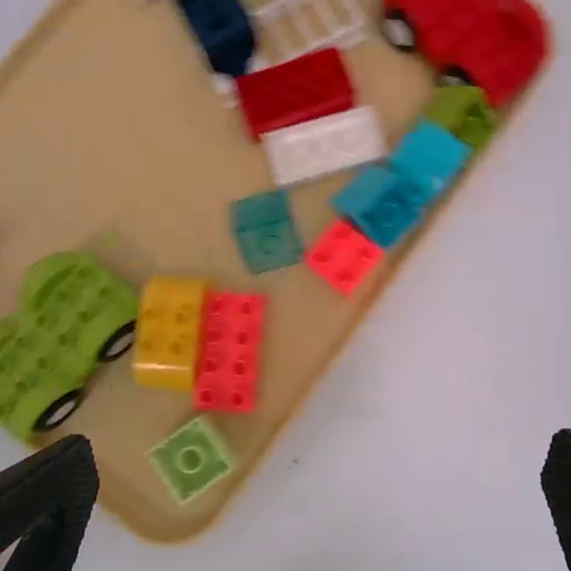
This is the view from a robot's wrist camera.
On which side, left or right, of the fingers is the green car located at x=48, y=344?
left
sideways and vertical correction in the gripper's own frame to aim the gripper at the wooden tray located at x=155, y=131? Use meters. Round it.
left by 0.10 m, then up by 0.04 m
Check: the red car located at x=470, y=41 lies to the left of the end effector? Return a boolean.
false
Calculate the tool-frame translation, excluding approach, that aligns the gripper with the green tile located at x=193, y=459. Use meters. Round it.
left by 0.07 m, then down by 0.11 m
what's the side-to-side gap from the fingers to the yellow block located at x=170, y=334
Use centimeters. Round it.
left by 8 cm
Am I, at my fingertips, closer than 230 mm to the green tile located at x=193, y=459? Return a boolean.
true
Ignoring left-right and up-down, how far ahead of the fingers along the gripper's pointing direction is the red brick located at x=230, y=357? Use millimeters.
142 mm
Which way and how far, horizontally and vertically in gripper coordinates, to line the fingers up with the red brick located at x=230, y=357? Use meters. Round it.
left by 0.05 m, then down by 0.07 m
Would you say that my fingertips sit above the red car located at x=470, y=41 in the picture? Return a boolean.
false
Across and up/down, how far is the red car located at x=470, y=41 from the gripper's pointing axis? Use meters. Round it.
right by 0.08 m, then up by 0.08 m
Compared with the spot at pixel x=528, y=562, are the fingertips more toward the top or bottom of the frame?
top
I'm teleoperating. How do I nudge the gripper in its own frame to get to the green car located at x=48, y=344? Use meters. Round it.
left by 0.14 m, then down by 0.06 m, then forward by 0.14 m
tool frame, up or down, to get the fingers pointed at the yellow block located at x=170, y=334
down
